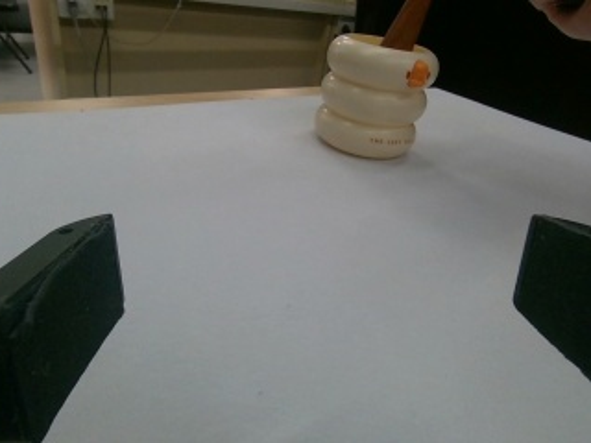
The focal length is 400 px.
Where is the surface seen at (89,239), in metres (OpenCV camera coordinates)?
(-0.040, 0.003, 0.076)

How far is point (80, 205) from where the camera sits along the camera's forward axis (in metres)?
0.25

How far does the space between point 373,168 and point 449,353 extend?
21.2 centimetres

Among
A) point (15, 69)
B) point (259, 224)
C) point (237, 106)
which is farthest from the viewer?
point (15, 69)

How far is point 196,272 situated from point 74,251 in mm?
148

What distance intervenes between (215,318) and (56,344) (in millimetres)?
129

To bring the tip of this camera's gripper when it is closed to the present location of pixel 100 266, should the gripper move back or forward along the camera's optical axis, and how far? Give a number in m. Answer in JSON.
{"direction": "back", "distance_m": 0.032}

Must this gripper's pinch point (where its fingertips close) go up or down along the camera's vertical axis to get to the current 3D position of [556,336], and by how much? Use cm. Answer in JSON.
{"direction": "down", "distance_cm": 2.4}

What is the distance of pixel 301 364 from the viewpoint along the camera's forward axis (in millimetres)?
177

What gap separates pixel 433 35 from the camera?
3.335ft

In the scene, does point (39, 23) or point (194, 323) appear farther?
point (39, 23)

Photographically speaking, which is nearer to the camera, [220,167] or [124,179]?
[124,179]

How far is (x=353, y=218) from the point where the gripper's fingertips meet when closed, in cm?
18.6

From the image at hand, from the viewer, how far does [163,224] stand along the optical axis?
9.82 inches

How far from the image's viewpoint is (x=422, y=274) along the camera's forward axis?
249 mm

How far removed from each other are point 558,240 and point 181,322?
0.502ft

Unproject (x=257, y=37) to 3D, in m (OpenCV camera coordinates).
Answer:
(-0.165, -0.791, 1.714)

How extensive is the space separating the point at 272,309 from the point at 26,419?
14.8 centimetres

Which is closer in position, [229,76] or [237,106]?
[237,106]

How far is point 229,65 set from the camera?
1.71 metres

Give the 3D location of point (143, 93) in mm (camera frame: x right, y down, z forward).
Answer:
(-608, -511, 1562)

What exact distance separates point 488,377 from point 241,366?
0.12 metres

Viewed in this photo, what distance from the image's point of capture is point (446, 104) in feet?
2.03

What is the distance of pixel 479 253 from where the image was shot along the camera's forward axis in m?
0.28

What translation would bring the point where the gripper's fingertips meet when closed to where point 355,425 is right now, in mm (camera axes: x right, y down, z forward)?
(19, 78, 46)

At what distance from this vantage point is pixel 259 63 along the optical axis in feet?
5.83

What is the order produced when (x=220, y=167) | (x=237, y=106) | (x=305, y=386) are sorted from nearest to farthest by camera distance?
1. (x=305, y=386)
2. (x=220, y=167)
3. (x=237, y=106)
